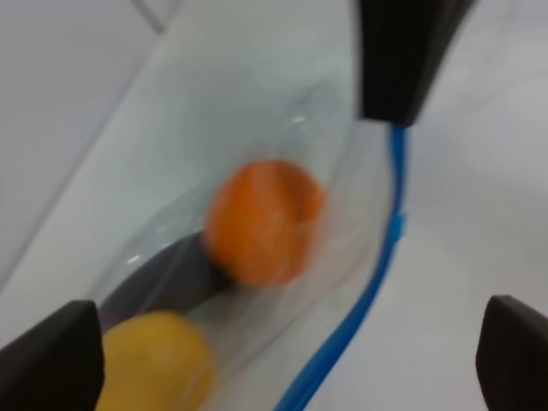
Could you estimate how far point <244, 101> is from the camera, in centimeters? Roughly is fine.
44
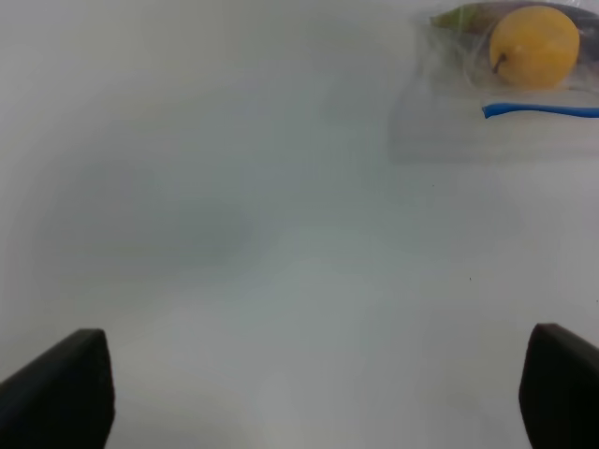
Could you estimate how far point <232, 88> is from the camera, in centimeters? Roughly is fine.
49
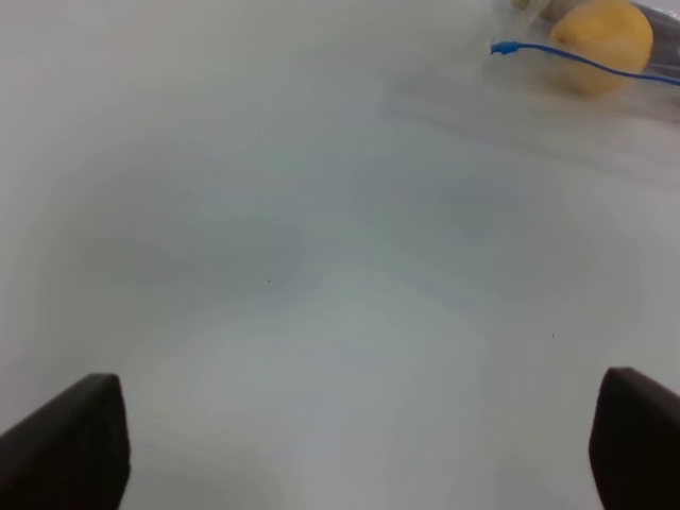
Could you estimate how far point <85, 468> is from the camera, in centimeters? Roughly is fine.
11
